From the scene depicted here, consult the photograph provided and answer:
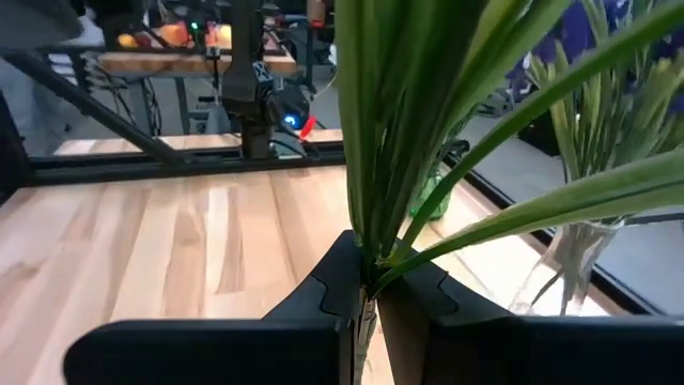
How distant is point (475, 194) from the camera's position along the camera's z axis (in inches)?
23.80

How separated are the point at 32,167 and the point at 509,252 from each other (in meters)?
0.718

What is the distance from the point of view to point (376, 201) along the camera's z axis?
0.082 m

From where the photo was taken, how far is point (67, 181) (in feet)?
1.769

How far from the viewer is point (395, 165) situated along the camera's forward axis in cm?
7.7

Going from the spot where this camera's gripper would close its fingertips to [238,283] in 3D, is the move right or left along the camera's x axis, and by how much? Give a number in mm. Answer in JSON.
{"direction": "left", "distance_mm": 124}

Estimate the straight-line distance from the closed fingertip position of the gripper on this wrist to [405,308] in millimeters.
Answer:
38

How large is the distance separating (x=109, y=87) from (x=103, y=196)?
1236 millimetres

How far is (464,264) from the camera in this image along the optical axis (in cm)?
44.4

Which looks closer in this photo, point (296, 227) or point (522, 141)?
point (296, 227)

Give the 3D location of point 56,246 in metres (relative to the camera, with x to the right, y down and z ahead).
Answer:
(-0.346, 0.071, 0.419)

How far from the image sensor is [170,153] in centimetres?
57.5

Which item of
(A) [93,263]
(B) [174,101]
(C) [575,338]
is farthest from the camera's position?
(B) [174,101]

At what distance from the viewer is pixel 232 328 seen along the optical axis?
3.4 cm

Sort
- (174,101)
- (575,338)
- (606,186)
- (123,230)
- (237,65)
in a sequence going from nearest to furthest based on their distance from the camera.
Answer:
(575,338)
(606,186)
(123,230)
(237,65)
(174,101)

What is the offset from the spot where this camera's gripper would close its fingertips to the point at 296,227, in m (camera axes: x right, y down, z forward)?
(-0.071, 0.036, 0.378)

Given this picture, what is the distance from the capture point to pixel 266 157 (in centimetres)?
62.5

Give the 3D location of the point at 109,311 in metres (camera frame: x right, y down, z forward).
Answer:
(-0.230, 0.123, 0.344)

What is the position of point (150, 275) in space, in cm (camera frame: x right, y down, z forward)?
(-21.4, 9.8, 39.0)

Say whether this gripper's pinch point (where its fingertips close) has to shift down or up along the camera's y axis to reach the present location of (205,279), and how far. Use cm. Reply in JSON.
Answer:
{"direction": "down", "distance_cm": 8.4}

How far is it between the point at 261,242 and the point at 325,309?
0.409 meters

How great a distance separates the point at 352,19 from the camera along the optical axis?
0.208 ft

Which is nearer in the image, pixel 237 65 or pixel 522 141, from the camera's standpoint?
pixel 237 65

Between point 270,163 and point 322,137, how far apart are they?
17.3 cm

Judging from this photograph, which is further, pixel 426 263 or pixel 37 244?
pixel 37 244

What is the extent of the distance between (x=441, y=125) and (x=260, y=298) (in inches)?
13.60
